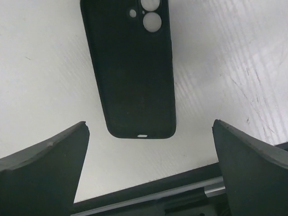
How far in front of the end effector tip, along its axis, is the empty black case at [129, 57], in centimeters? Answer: 7.7 cm ahead.
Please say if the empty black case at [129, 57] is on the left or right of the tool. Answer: I'd say left.
